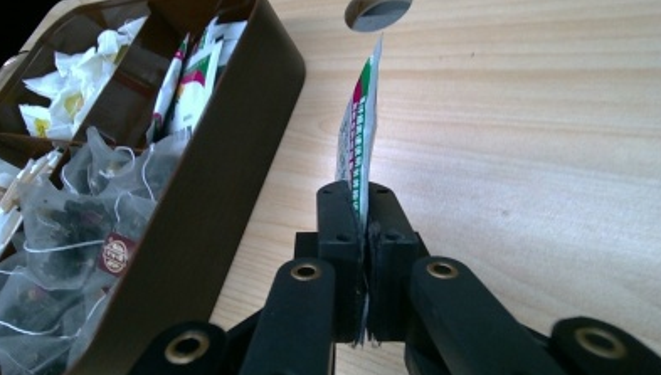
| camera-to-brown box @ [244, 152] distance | 0.21 m |
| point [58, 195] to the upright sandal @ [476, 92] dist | Not in this picture |
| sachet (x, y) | [362, 143] |
